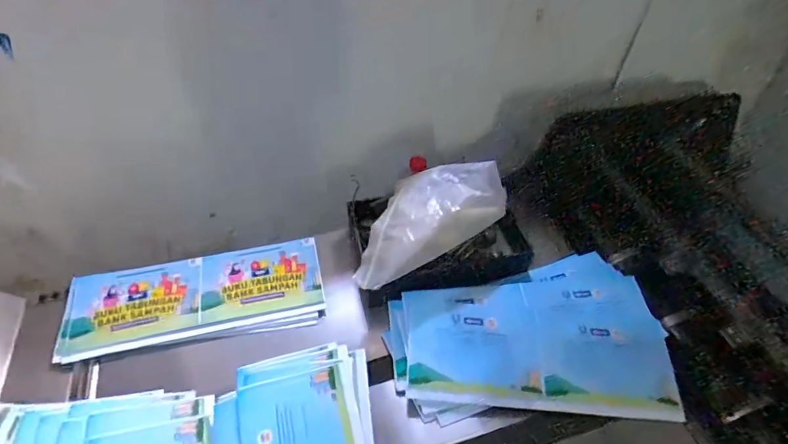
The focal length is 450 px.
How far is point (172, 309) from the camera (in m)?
0.565
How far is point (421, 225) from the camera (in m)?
0.541
